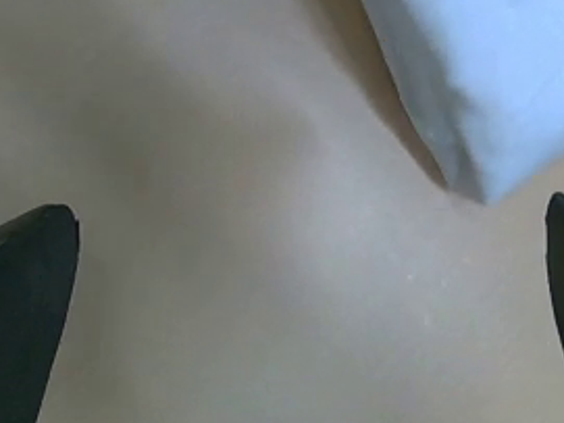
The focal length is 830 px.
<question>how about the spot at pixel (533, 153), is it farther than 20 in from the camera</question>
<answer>no</answer>
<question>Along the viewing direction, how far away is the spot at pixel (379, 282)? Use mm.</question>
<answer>Maybe 230 mm.</answer>
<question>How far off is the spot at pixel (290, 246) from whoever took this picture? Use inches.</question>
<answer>I'd say 8.7 in.</answer>
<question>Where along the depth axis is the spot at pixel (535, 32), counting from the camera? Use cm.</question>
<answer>It's roughly 19.4 cm from the lens.</answer>
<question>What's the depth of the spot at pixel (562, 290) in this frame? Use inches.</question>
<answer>It's roughly 5.5 in from the lens.</answer>
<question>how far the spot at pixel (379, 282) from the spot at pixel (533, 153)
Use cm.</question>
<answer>They're about 5.6 cm apart.</answer>
